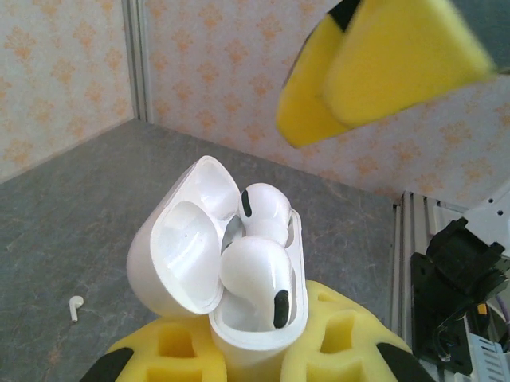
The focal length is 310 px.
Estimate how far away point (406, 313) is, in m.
0.456
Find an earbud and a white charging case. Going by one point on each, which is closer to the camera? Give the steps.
Earbud: at (264, 208), depth ≈ 9.0 cm
White charging case: at (178, 246), depth ≈ 6.6 cm
Depths: 6.6 < 9.0
Closer to the camera: white charging case
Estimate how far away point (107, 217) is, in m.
0.543
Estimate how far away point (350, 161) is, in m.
0.744
